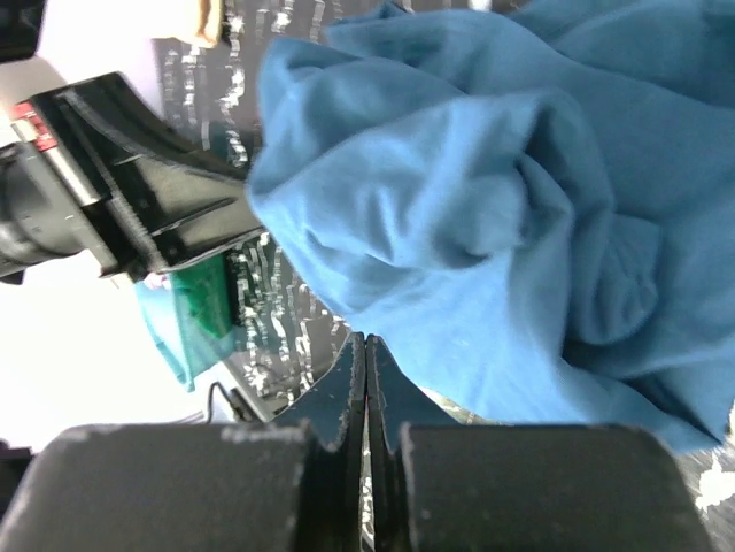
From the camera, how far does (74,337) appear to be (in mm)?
751

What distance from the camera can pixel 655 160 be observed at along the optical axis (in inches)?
6.60

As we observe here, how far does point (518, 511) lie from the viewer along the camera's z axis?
0.030 meters

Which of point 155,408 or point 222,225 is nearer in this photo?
point 222,225

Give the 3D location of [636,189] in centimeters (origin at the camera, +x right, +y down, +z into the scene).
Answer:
(10.4, -3.6, 17.5)

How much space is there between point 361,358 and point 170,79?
607mm

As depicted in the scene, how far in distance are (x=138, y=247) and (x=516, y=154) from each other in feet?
0.661

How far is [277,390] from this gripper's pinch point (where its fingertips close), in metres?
0.498

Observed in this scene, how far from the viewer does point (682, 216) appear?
169mm

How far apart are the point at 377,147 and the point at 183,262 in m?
0.143

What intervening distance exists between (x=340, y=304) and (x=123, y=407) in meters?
0.847

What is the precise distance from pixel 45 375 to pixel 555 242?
0.877 meters

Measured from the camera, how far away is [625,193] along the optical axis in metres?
0.178

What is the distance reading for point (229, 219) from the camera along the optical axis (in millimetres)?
249

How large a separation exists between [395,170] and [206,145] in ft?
1.535

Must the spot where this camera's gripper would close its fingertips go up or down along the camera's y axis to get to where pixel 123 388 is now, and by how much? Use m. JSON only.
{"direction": "down", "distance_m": 0.188}

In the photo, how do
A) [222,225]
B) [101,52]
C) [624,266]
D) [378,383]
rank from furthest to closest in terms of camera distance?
[101,52], [222,225], [624,266], [378,383]

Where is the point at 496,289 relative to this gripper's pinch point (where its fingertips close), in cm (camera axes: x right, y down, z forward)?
(4.5, -1.6, 0.6)

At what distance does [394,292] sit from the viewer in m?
0.203

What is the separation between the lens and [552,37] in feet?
0.629

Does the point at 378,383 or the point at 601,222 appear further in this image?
the point at 601,222

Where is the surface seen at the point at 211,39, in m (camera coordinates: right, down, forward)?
(-0.157, -0.236, 0.436)

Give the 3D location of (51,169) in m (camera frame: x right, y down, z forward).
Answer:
(-0.151, -0.052, 0.210)

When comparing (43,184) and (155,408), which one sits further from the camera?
(155,408)

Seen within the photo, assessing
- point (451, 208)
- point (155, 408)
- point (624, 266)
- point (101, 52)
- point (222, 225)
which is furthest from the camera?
point (155, 408)

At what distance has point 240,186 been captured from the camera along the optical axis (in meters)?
0.241

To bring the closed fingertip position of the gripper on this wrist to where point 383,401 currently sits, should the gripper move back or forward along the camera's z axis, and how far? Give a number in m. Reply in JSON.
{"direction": "back", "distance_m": 0.062}
